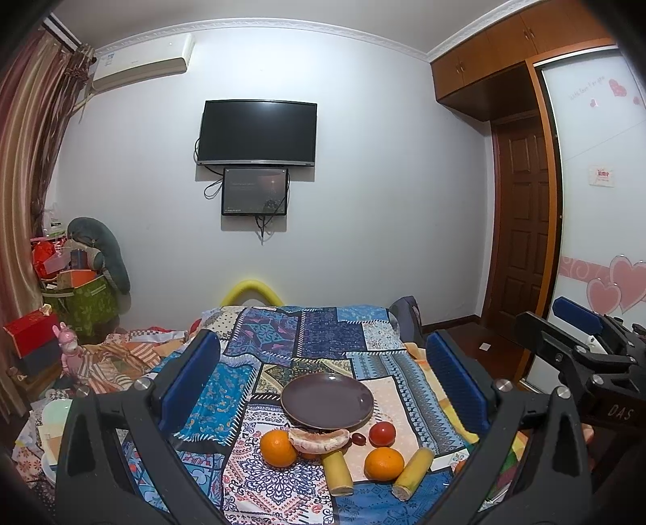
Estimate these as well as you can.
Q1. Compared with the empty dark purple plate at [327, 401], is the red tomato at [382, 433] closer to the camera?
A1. Yep.

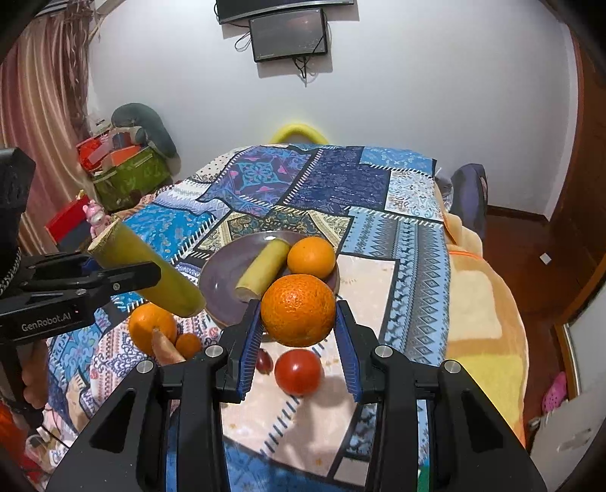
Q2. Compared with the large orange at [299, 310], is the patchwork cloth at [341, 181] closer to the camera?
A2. Nope.

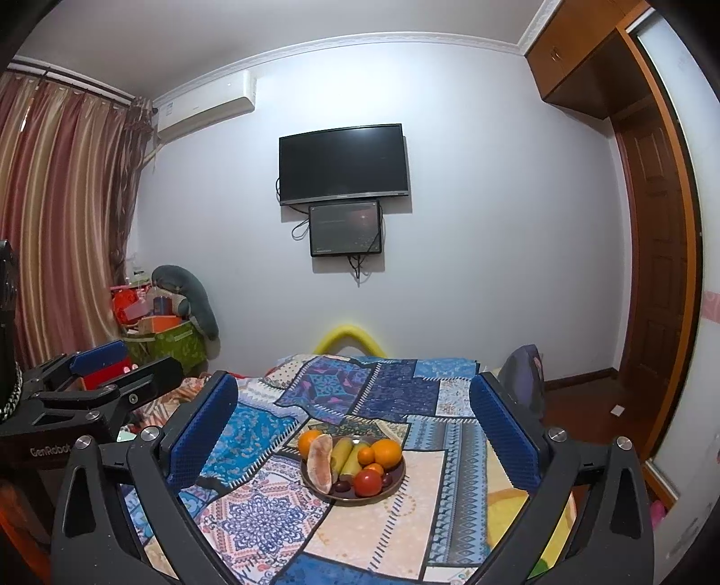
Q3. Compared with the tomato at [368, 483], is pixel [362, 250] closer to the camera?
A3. Nope.

